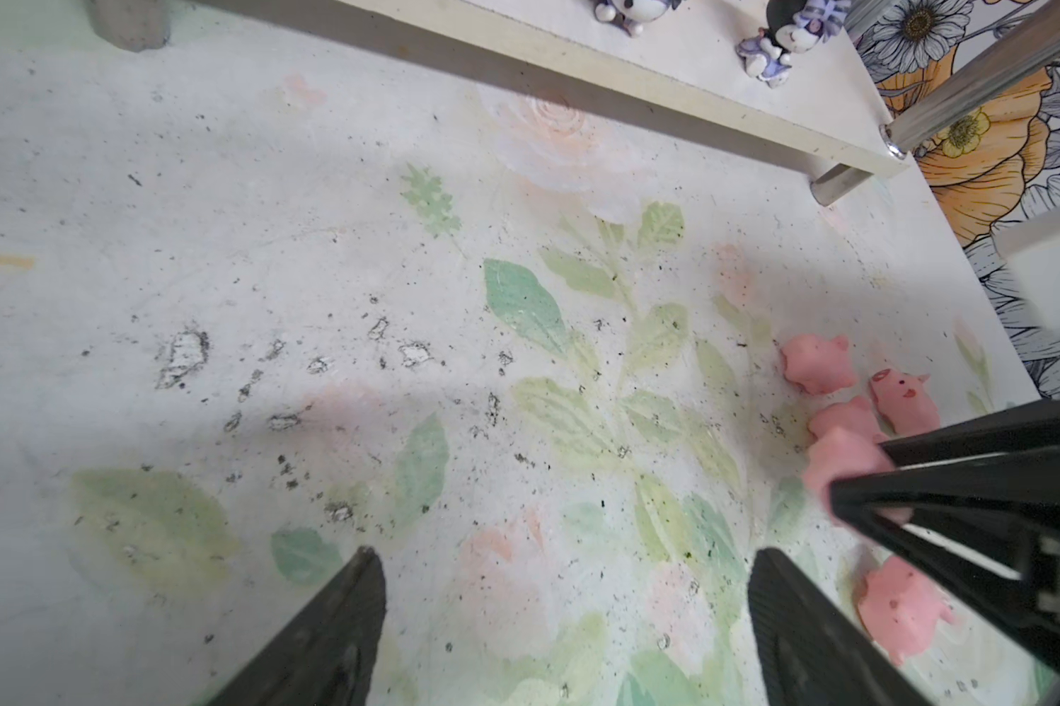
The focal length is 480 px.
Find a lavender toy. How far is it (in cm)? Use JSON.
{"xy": [808, 10], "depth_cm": 25.1}
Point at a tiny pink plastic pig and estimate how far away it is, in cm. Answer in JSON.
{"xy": [902, 605], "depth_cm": 23.5}
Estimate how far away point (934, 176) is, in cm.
68.0
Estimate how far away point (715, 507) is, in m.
0.231
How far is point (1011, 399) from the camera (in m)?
0.478
